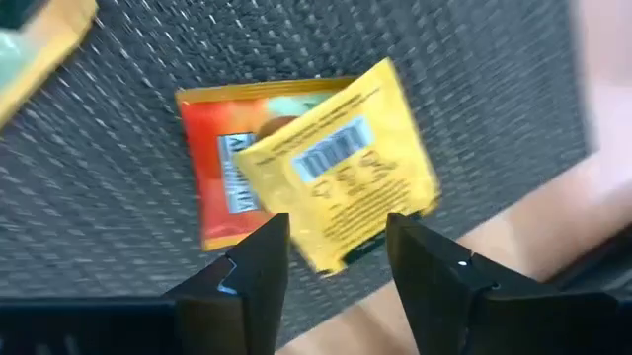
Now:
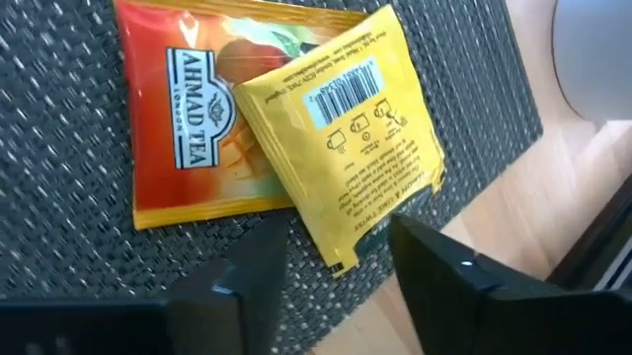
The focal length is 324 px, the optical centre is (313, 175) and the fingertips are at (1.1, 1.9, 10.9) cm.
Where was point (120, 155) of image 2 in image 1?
[196, 202]
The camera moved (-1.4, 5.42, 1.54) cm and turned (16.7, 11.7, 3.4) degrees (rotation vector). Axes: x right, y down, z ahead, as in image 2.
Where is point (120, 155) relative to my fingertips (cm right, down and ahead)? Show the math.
Match in image 1: (196, 202)
Lens distortion: small
Corrected for the turn = (196, 202) rotated by (-16.7, -11.7, -3.4) degrees = (106, 322)
Parallax in y = 322 - 155 = 167 px
Pixels from centre = 322 - 175 = 147 px
Depth = (focal length * move down - pixels from centre * move ahead) / parallax = (324 * 5.42 - 147 * 1.54) / 167 = (1756.08 - 226.38) / 167 = 1529.7 / 167 = 9.2 cm
Right of the camera = (x - centre x) * depth / focal length = (120 - 313) * 9.2 / 324 = -5.5 cm
Down from the camera = (y - centre y) * depth / focal length = (155 - 175) * 9.2 / 324 = -0.6 cm
From the fingertips = (right, down, depth) - fingertips = (-5.5, -0.6, 9.2) - (1.1, 1.9, 10.9) = (-6.6, -2.5, -1.7) cm
Between the fingers? no
